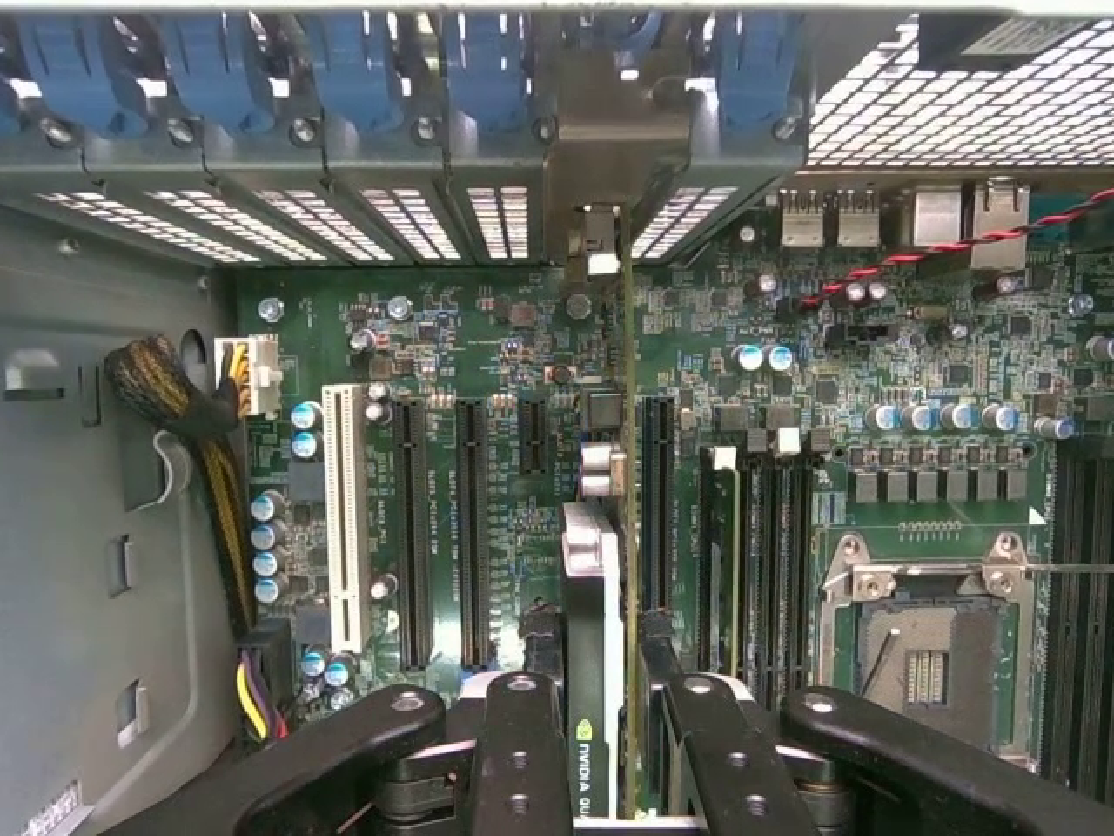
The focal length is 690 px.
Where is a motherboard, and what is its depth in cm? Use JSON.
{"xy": [848, 457], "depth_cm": 23.2}
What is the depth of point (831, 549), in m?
0.234
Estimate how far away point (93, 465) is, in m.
0.160
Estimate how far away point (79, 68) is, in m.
0.099
